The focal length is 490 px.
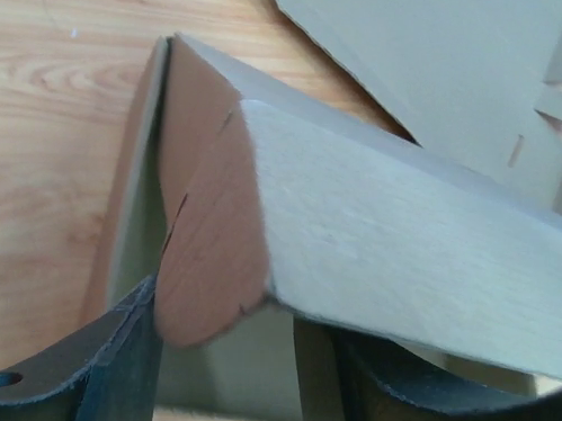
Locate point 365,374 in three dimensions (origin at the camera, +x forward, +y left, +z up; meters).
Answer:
(0.079, -0.013, -0.026)

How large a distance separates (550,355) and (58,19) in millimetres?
318

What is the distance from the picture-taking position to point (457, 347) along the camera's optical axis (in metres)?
0.090

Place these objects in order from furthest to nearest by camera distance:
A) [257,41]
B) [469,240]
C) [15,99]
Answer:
[257,41]
[15,99]
[469,240]

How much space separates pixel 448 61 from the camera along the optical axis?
20.99 inches

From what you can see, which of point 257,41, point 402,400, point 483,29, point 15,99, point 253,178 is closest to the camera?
point 402,400

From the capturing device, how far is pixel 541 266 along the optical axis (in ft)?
0.465

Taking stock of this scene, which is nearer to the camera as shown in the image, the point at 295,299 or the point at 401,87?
the point at 295,299

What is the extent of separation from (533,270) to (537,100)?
54.0 centimetres

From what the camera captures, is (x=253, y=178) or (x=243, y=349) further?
(x=243, y=349)

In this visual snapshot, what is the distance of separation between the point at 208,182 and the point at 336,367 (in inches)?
1.85

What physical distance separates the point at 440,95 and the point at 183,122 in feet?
1.198

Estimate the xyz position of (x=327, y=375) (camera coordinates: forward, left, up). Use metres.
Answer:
(0.100, -0.009, -0.034)

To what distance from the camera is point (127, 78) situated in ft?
1.029

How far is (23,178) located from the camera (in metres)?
0.252

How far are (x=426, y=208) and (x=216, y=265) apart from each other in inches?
2.19

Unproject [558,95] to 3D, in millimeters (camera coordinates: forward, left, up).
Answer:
(619, -329, 137)

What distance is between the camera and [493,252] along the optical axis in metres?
0.127

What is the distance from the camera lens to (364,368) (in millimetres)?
82

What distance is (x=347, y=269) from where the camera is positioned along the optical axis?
0.086 m

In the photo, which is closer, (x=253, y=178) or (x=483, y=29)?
(x=253, y=178)

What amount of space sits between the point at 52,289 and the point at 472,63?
0.496 metres

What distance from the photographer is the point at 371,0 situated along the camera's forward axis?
0.501 metres
